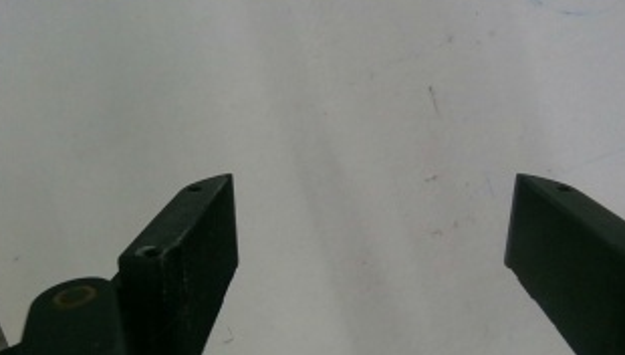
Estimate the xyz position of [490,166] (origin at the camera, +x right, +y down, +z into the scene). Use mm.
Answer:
(90, -6, 217)

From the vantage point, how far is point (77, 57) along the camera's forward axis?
21.3 centimetres

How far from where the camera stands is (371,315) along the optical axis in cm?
21.8

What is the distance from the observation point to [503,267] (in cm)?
21.9

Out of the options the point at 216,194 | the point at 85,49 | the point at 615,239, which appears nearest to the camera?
the point at 615,239

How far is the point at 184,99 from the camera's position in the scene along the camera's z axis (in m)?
0.214

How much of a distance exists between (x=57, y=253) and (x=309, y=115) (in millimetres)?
138

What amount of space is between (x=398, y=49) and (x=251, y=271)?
13.1cm

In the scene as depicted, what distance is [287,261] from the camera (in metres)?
0.217

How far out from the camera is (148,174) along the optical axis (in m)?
0.215

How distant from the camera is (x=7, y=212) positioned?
0.215 m

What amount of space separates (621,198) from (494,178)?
69 millimetres

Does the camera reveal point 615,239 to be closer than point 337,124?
Yes

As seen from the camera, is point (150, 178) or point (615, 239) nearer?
point (615, 239)

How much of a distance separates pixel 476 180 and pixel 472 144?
0.060 ft

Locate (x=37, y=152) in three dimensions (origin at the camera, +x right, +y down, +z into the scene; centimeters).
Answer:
(-13.1, -1.2, 21.4)

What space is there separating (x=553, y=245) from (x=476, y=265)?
140 mm

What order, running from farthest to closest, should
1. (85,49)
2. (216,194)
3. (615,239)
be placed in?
(85,49) → (216,194) → (615,239)

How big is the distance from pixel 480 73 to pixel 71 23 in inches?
7.87

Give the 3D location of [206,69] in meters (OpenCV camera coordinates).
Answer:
(-0.051, -0.052, 0.214)

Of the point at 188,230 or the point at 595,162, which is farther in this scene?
the point at 595,162

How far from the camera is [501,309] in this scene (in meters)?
0.219

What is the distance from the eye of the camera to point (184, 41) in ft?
0.700
